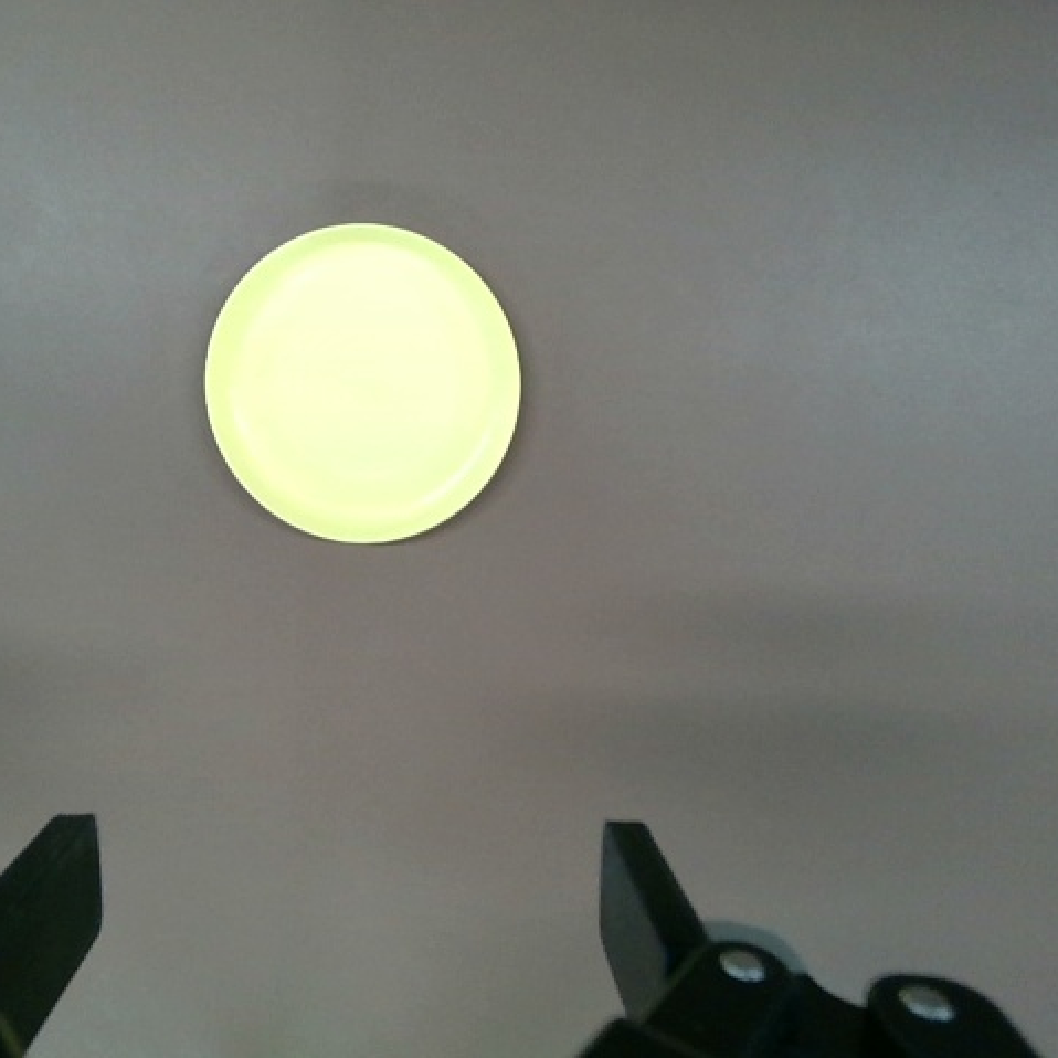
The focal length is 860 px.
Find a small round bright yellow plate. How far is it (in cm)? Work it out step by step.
Location: (363, 361)
Edge pixels: (363, 224), (363, 542)
Size in pixels = 542 − 224 = 318 px
Physical size ≈ 18.8 cm
Distance from the camera = focal length × physical size / size in pixels = 860 × 18.8 / 318 = 50.8 cm
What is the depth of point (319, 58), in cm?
49.0
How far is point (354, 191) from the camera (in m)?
0.501
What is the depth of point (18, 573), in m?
0.546
